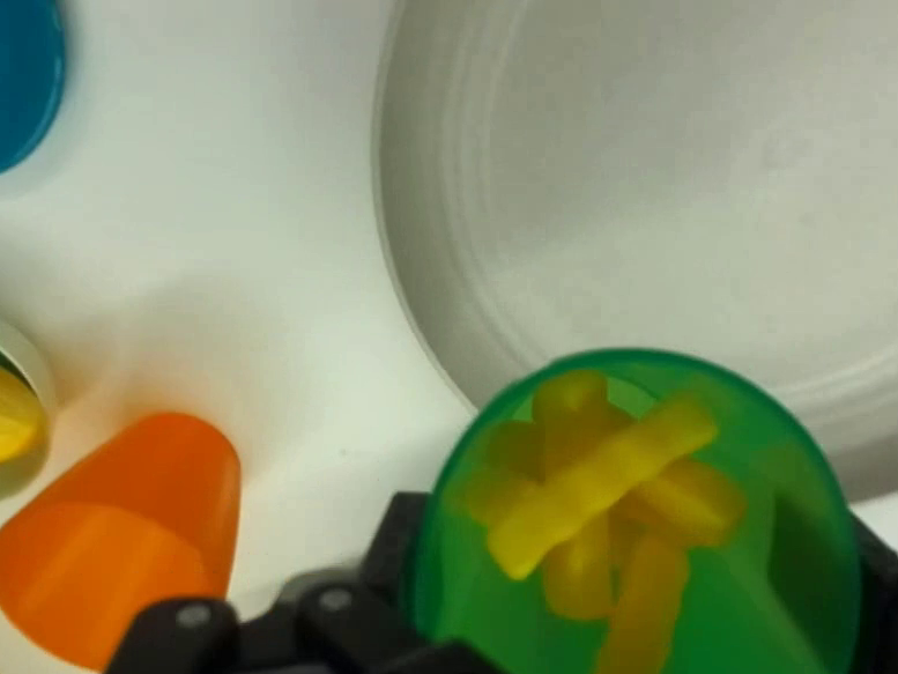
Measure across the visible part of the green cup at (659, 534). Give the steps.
Actual size: about 6.9 cm
Opposite edges: (425, 530), (853, 538)
Size in pixels = sqrt((853 - 425)^2 + (538 - 530)^2) = 428 px
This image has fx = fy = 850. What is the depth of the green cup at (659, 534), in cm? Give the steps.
Depth = focal length * actual size / size in pixels = 850 * 6.9 / 428 = 13.7 cm
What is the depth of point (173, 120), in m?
0.280
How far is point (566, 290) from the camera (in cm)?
29.6
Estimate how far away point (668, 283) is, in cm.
29.2
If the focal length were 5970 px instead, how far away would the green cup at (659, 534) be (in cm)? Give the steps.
Depth = focal length * actual size / size in pixels = 5970 * 6.9 / 428 = 96.2 cm
